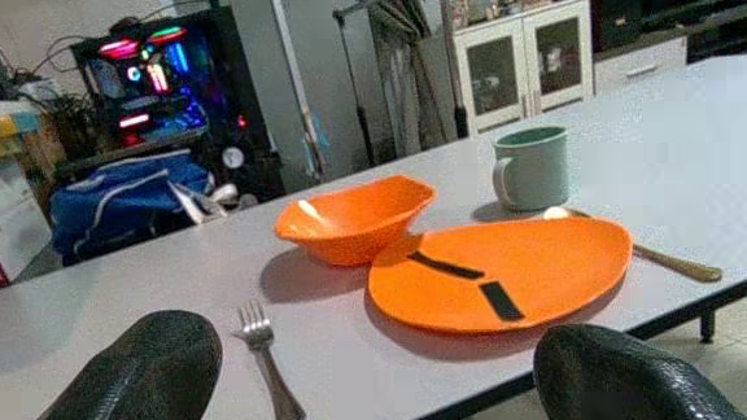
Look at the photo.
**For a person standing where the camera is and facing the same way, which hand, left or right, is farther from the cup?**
left

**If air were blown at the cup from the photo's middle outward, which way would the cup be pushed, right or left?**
right

